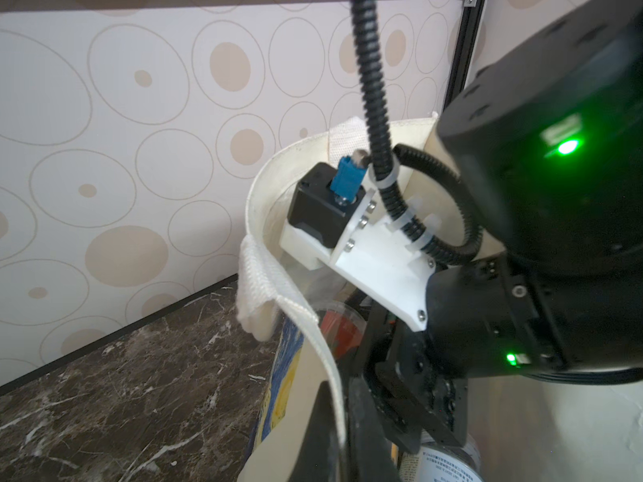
Along the camera's viewing axis, pixel <226, 362> is 41.4cm out.
Seen from the camera, pixel <412, 79> lies at a depth of 59.6cm.
Along the camera's viewing axis, pixel <99, 88> is 34.4cm out.
The distance from the camera to pixel <117, 307> is 48.0cm.
